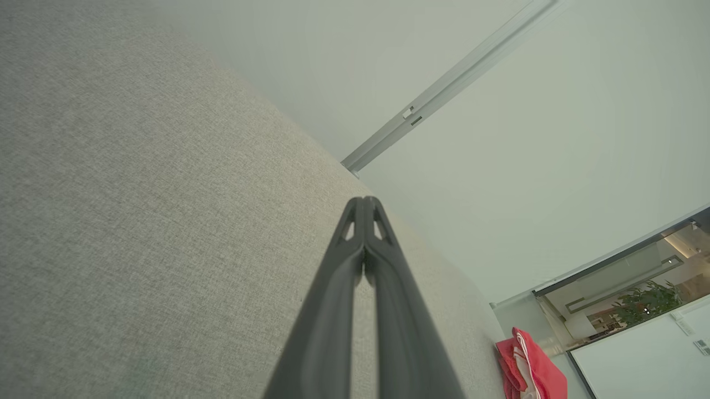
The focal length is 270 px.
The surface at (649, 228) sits 0.98 m from the camera.
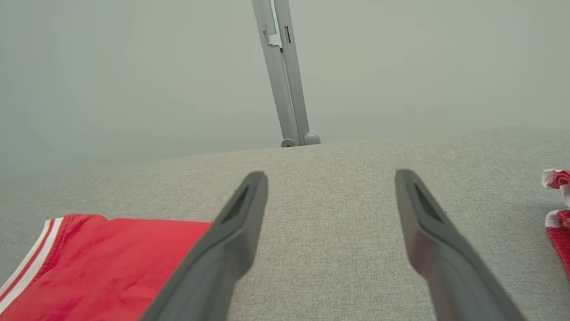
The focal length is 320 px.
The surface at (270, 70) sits 0.75 m from the camera.
